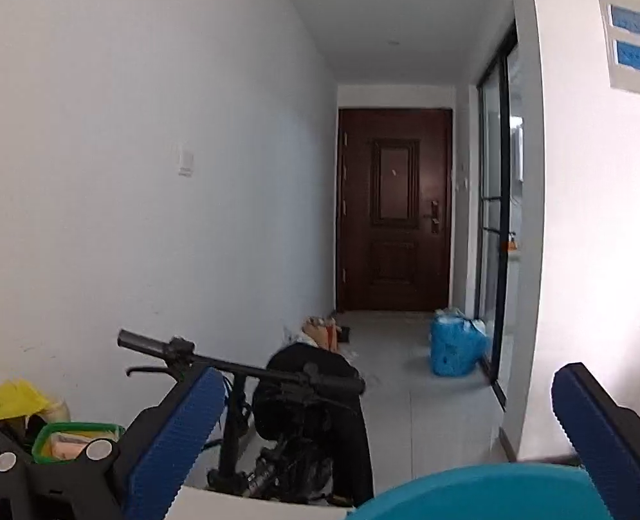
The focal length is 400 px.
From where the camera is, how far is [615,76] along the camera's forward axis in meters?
1.115

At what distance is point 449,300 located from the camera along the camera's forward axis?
394.0 centimetres

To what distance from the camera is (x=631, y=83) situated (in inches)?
43.22

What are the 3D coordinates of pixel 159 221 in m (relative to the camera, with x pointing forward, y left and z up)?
(1.163, 0.505, 0.114)

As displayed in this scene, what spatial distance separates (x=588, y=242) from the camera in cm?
123.6

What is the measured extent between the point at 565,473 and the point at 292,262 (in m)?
2.404

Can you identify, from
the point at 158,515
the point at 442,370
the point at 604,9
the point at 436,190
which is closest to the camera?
the point at 158,515

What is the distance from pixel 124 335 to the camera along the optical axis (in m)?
0.679

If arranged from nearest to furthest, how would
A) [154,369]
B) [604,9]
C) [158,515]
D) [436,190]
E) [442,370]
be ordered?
[158,515] < [154,369] < [604,9] < [442,370] < [436,190]

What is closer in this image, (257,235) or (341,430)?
(341,430)

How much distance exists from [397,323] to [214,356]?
255.5cm

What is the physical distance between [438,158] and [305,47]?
192.8cm

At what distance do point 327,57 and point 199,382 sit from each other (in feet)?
11.890

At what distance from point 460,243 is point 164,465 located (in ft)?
11.974

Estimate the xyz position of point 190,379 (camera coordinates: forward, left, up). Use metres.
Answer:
(0.098, 0.035, -0.031)

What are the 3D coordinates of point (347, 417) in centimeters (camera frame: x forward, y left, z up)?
(110.2, -6.7, -46.6)

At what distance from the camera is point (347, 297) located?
4281mm

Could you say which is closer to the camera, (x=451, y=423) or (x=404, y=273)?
(x=451, y=423)

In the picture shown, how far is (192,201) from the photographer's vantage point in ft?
4.470

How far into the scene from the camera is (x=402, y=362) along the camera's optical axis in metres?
2.836

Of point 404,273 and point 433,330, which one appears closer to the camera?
point 433,330

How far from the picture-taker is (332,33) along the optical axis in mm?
2693

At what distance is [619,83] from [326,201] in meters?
2.827
